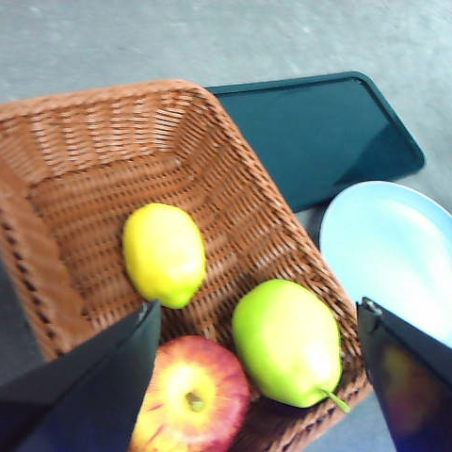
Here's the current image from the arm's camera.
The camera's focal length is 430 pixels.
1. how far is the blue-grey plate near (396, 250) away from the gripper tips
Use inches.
13.9
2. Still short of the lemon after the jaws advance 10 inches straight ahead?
No.
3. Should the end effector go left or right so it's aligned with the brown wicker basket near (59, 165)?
left
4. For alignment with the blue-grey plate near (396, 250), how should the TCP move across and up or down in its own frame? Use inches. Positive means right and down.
(5.7, 4.4)
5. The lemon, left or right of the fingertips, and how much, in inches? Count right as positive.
-2.5
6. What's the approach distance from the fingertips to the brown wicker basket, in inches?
8.8
